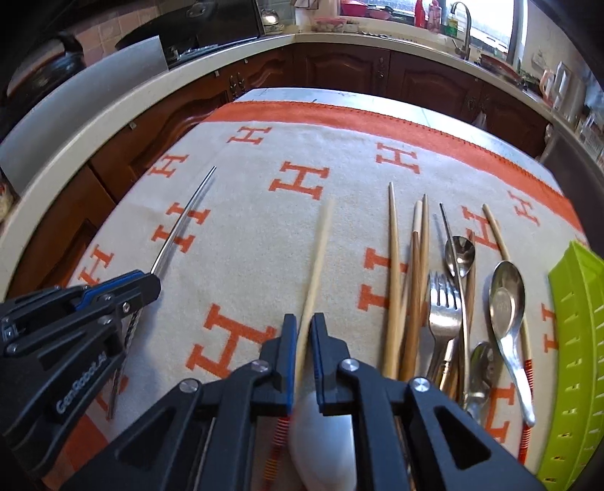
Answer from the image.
Checking the point at (x=448, y=227) against the point at (x=147, y=237), the one with less depth is the point at (x=448, y=227).
Relative to the camera, the point at (x=373, y=348) sits at a depth of 0.120 meters.
Seen from the camera, of the point at (x=285, y=72) and the point at (x=422, y=140) the further one is the point at (x=285, y=72).
Judging by eye, the point at (x=476, y=223) is 0.163 meters from the camera.
A string stretched from the point at (x=373, y=348) to the point at (x=453, y=187) would measure 0.178 meters.
The point at (x=453, y=187) sits 0.187 meters from the camera.
